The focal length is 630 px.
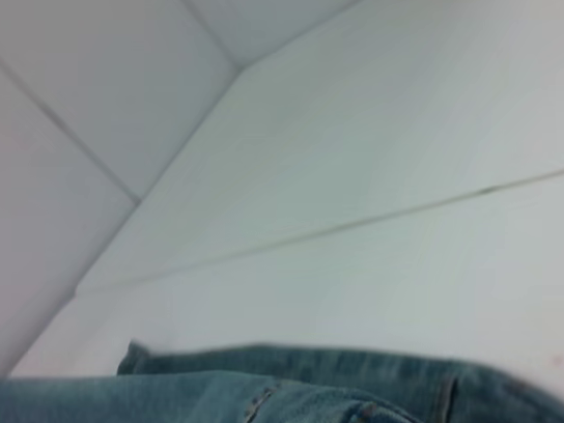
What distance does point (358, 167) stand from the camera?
0.61 metres

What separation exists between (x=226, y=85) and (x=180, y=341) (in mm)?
737

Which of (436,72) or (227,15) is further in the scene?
(227,15)

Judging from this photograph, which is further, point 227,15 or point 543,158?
point 227,15

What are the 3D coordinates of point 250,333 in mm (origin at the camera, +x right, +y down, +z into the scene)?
(-26, 101, 520)

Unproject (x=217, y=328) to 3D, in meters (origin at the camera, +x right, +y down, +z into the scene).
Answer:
(-0.058, 0.105, 0.568)

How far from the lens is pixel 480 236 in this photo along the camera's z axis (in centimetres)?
41.3

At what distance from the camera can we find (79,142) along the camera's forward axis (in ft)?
3.30

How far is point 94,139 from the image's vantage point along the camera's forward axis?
102.4 cm

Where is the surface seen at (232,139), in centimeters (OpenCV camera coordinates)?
(-7.8, -11.4, 98.7)

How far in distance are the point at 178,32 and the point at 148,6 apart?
0.232ft

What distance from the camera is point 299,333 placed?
0.47 meters

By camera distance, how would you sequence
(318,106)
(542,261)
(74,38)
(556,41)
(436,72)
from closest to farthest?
1. (542,261)
2. (556,41)
3. (436,72)
4. (318,106)
5. (74,38)

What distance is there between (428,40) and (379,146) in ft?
0.64

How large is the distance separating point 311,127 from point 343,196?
0.729ft

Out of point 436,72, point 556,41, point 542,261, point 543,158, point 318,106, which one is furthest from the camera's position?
point 318,106

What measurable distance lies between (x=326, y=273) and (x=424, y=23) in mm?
426

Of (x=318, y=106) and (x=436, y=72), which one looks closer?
(x=436, y=72)

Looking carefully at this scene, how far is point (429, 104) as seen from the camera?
0.61m

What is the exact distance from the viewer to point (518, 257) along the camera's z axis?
0.38 meters

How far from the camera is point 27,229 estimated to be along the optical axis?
937 millimetres

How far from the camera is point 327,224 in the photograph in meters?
0.57

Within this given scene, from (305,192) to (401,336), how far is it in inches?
11.18
